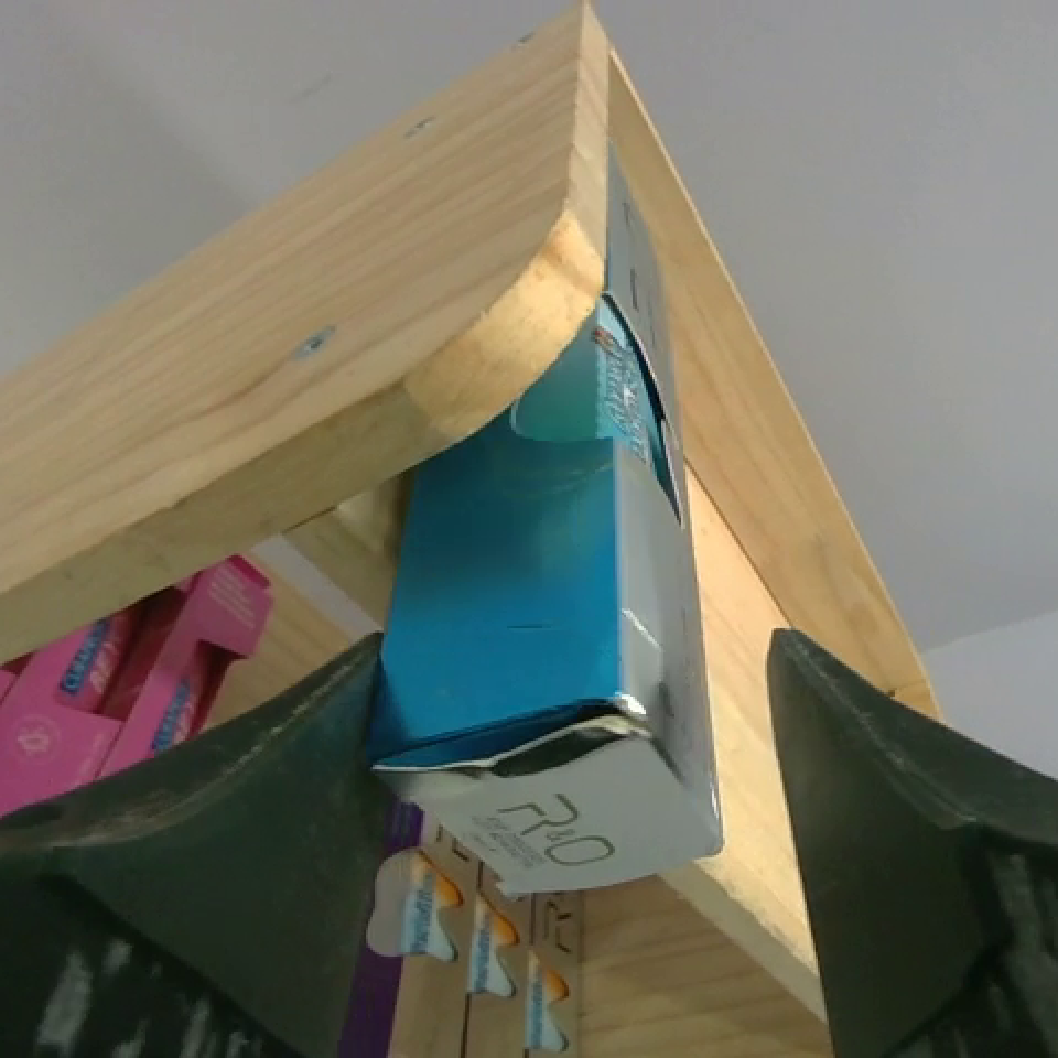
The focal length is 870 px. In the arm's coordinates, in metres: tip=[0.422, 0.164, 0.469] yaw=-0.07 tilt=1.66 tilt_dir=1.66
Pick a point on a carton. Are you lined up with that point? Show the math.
Carton: pixel (541, 717)
Going straight down, the gripper lands at: (583, 648)
Gap right in the picture ≈ -0.017 m
Gap up in the picture ≈ -0.029 m
Picture right, in the arm's axes = (cos(yaw), sin(yaw)) = (cos(-0.07), sin(-0.07)) = (0.998, -0.070)
Picture up, in the arm's axes = (-sin(yaw), cos(yaw)) = (0.070, 0.998)
Move = gap right × picture right + gap up × picture up = -0.017 × (0.998, -0.070) + (-0.029) × (0.070, 0.998) = (-0.019, -0.028) m
New position = tip + move = (0.422, 0.164) + (-0.019, -0.028) = (0.403, 0.136) m
Distance to move = √((-0.019)² + (-0.028)²) = 0.034 m
Lined up (within 0.02 m)? 0.034 ≥ 0.02, so no
